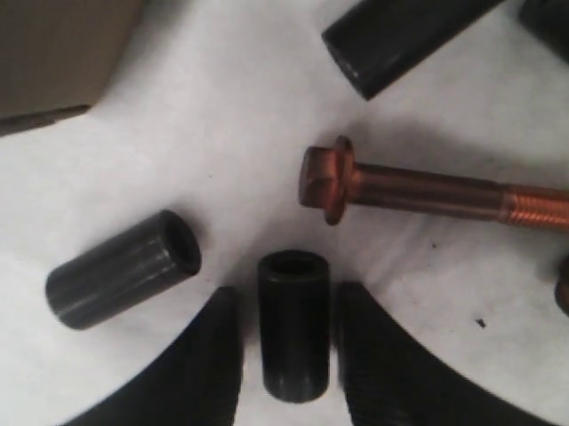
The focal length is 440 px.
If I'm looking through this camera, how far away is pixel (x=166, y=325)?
12.7 cm
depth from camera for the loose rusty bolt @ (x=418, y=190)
10.1 cm
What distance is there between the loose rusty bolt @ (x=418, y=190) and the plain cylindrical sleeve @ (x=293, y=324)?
4.3 cm
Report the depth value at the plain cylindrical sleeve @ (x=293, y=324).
10.5 cm
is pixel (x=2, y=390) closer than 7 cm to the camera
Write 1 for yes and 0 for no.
0
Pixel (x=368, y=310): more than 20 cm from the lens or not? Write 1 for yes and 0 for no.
0
